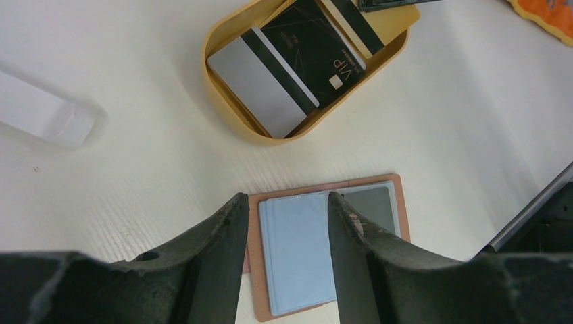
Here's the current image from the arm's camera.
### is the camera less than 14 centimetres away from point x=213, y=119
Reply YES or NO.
NO.

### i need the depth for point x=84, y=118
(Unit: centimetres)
~19.0 centimetres.

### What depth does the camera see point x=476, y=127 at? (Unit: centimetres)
~33.9 centimetres.

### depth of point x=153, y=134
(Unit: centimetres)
~22.5 centimetres.

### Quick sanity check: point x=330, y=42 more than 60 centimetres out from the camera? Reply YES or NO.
NO.

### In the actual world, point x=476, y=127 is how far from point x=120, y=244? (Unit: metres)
~0.378 metres.

